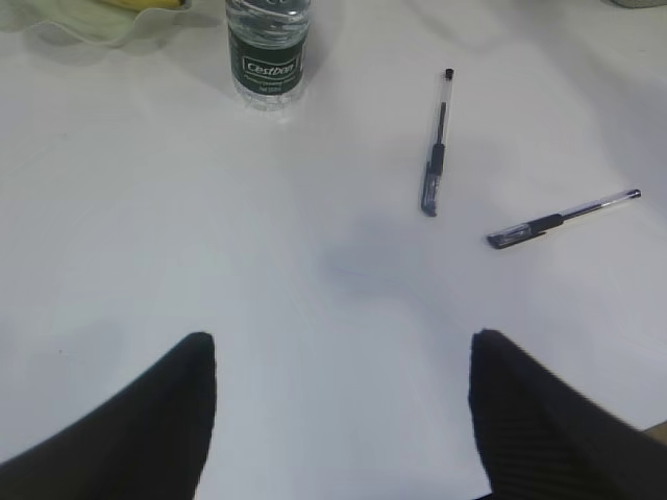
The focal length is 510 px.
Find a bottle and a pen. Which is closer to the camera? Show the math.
Bottle: pixel (267, 28), depth ≈ 35.4 cm
Pen: pixel (519, 233), depth ≈ 41.8 cm
Comparison: 35.4 < 41.8
Answer: bottle
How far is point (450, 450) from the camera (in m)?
0.355
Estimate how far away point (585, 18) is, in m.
0.524
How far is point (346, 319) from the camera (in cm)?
37.9
